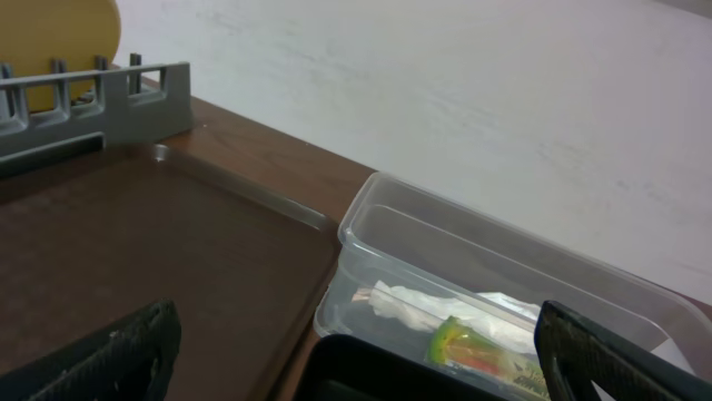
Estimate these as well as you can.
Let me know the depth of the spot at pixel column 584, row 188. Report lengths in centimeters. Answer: Roughly 55.9 centimeters.
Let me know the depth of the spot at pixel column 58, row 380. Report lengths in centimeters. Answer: Roughly 5.9 centimeters.
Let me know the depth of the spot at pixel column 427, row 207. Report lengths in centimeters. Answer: Roughly 34.7 centimeters.
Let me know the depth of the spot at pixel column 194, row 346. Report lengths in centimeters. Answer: Roughly 25.5 centimeters.
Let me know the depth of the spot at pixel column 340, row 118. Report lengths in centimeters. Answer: Roughly 61.5 centimeters.
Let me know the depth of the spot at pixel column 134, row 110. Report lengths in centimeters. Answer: Roughly 43.6 centimeters.
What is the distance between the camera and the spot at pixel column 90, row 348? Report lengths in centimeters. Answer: Roughly 6.7 centimeters.
